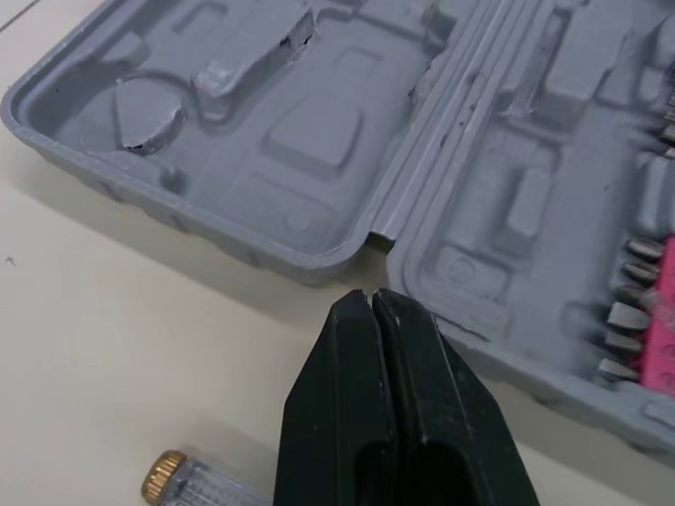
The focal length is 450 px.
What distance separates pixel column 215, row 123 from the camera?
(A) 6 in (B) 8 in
(A)

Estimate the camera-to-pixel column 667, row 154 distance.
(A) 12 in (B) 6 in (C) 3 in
(B)

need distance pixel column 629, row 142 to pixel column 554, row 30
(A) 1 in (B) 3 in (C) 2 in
(C)

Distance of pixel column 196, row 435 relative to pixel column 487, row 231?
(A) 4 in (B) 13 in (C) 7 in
(A)

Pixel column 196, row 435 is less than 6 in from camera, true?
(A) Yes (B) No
(A)

